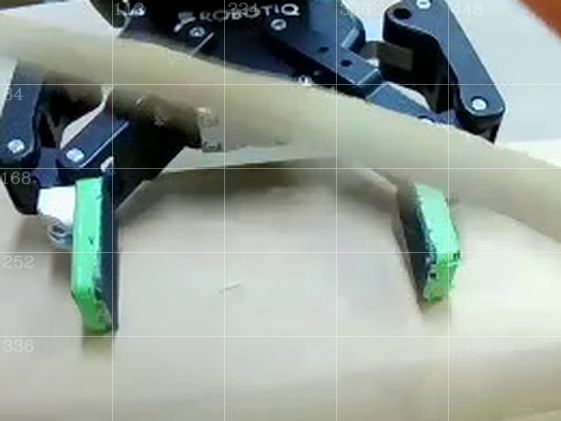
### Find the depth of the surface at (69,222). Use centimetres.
20.5

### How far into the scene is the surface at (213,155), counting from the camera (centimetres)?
27.2

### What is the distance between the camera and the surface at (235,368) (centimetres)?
19.5

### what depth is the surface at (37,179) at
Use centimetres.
21.0

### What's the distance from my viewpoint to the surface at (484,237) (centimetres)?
23.0

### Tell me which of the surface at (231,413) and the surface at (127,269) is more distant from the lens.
surface at (127,269)

